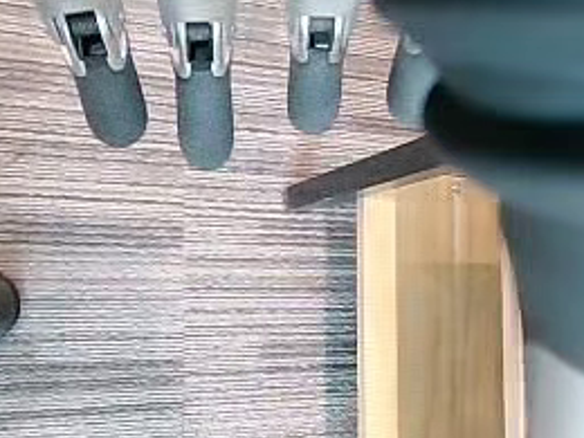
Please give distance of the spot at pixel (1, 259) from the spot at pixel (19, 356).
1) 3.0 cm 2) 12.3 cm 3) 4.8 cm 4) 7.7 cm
4) 7.7 cm
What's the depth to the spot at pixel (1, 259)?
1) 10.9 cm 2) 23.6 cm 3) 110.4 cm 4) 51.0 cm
4) 51.0 cm
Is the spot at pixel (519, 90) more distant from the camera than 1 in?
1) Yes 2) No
1) Yes
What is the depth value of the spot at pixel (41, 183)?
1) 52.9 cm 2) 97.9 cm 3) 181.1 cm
1) 52.9 cm
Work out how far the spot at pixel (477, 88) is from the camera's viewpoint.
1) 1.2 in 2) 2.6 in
2) 2.6 in
